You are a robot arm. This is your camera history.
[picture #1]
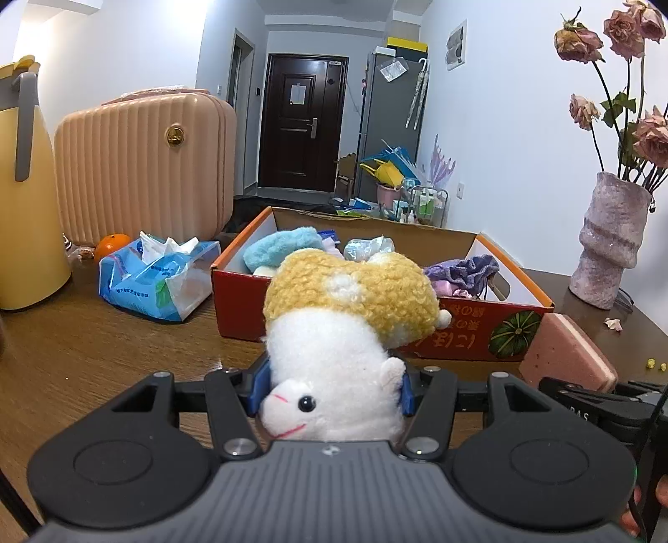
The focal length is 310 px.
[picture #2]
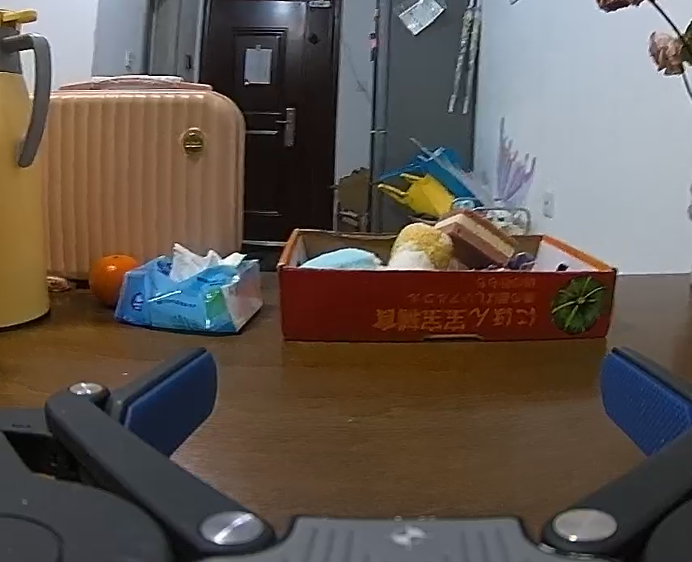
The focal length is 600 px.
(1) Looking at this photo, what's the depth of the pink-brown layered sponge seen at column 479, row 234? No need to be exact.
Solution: 0.60 m.
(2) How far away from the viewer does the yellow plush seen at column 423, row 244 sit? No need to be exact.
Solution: 0.59 m.
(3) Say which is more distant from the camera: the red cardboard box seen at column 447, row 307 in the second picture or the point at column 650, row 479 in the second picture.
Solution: The red cardboard box seen at column 447, row 307 in the second picture.
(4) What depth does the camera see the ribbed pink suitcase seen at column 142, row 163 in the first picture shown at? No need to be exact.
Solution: 0.34 m.
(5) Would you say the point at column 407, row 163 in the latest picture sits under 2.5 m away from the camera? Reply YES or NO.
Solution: NO.
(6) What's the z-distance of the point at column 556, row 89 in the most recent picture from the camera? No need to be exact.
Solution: 1.96 m.
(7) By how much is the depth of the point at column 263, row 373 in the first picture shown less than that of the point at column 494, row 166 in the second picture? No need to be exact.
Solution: 2.66 m.
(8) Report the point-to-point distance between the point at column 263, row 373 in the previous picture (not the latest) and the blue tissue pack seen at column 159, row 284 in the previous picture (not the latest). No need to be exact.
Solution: 0.22 m.
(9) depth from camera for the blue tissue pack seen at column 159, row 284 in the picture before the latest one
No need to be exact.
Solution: 0.27 m.
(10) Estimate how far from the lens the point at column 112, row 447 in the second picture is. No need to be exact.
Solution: 0.08 m.
